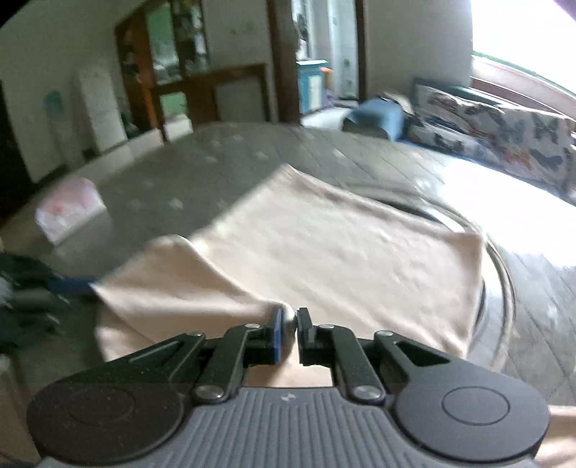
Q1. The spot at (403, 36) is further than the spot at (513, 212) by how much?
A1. Roughly 3.2 feet.

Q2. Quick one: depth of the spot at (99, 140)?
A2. Roughly 9.6 feet.

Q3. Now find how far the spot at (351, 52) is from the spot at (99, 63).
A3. Roughly 12.6 feet.

